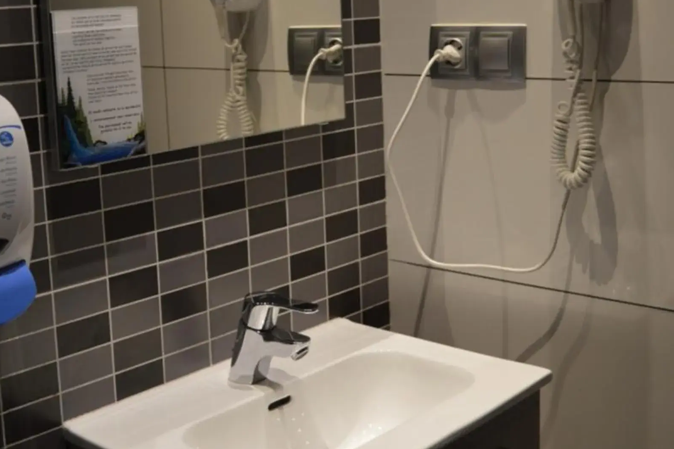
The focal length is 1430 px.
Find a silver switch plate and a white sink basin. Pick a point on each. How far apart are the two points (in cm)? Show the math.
Silver switch plate: at (482, 52), depth ≈ 194.1 cm
White sink basin: at (304, 424), depth ≈ 179.4 cm
Difference in the image plane ≈ 53.2 cm
Depth difference = 194.1 - 179.4 = 14.7 cm
Distance = sqrt(difference in the image plane^2 + depth difference^2) = sqrt(53.2^2 + 14.7^2) = 55.2 cm
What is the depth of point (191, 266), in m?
1.815
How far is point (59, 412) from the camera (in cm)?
167.0
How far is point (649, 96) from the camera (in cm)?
177.6
